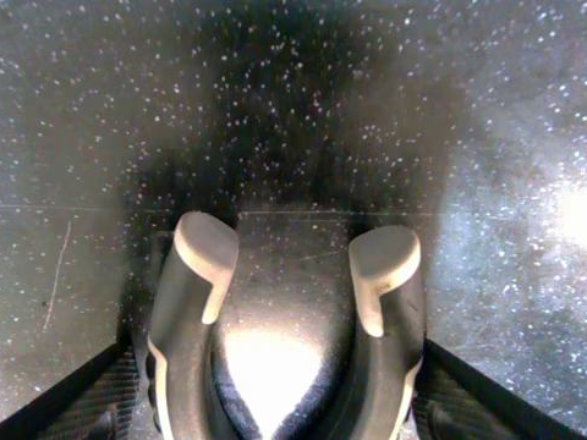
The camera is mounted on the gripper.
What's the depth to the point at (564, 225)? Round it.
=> 9 centimetres.
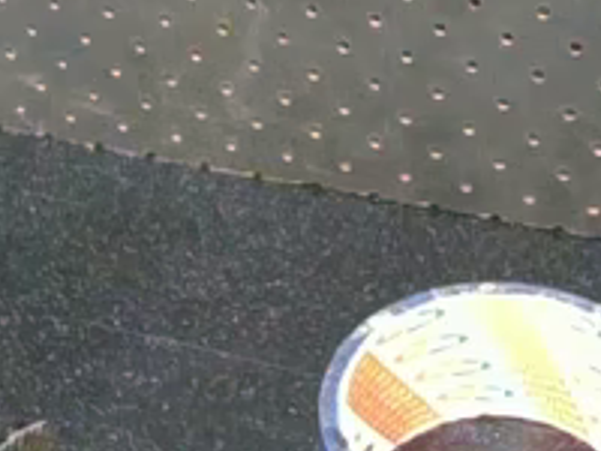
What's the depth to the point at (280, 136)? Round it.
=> 42 centimetres.
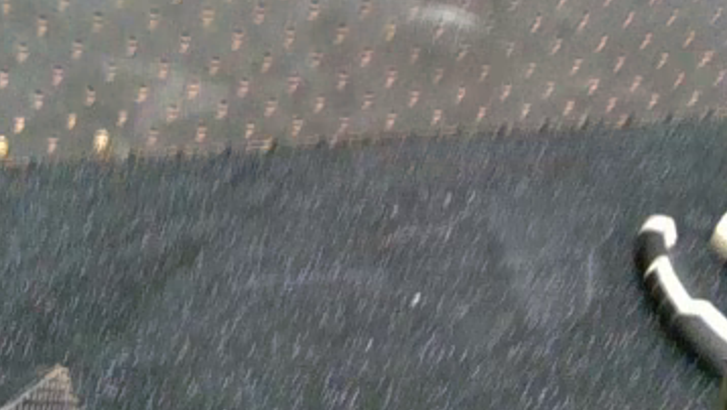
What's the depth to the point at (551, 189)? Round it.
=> 34 centimetres.
